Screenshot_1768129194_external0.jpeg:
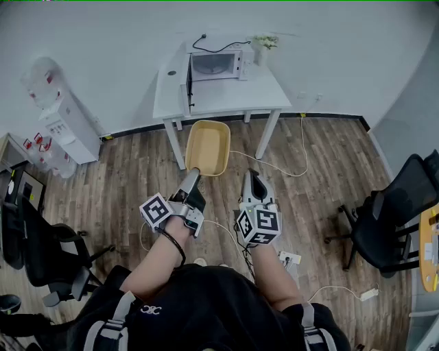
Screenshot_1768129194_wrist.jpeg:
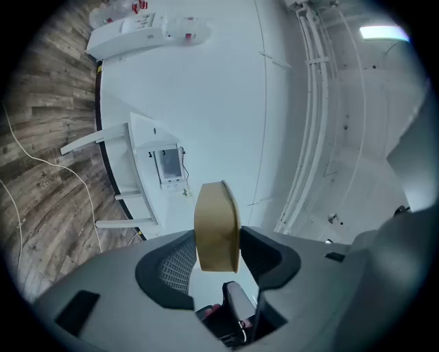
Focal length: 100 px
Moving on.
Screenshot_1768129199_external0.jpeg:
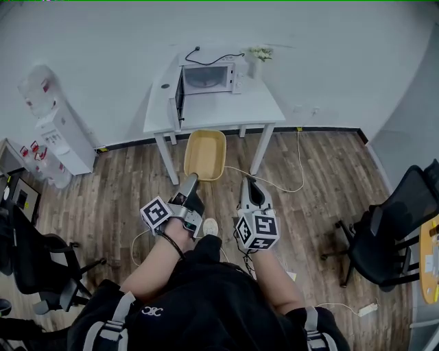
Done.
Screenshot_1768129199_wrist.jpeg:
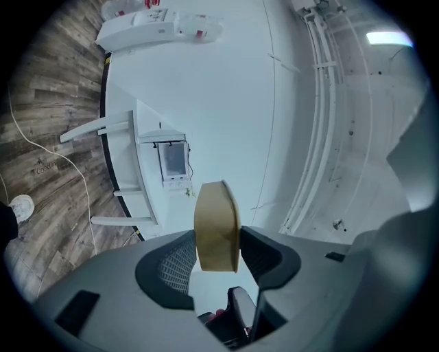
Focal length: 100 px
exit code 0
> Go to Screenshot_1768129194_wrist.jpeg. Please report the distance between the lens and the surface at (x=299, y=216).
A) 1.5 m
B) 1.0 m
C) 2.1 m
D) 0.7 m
C
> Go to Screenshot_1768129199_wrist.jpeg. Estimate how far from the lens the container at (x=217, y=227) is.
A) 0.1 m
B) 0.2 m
A
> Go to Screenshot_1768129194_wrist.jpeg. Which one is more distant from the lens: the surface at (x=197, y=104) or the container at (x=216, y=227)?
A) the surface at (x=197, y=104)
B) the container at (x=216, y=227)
A
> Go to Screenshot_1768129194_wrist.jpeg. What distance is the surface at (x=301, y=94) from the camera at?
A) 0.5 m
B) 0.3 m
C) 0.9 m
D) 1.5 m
D
